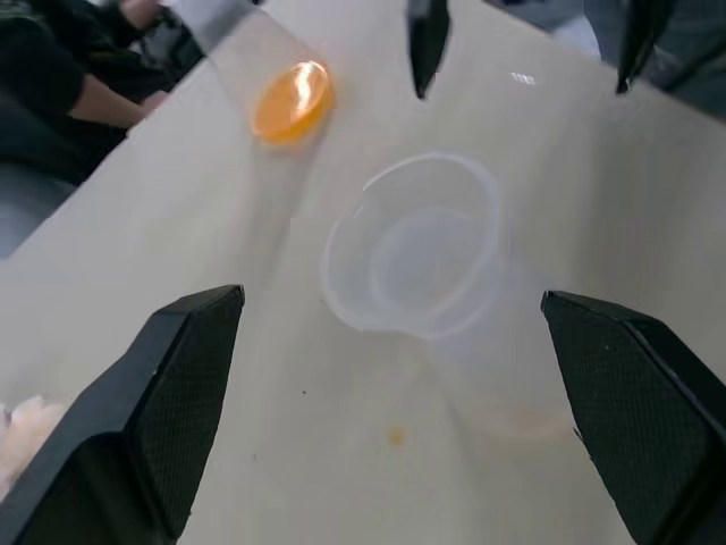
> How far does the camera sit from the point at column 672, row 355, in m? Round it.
0.07 m
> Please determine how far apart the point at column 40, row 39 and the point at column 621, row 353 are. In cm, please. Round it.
113 cm
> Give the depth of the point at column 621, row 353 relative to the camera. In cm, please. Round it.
7 cm
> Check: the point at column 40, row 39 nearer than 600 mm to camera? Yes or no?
No
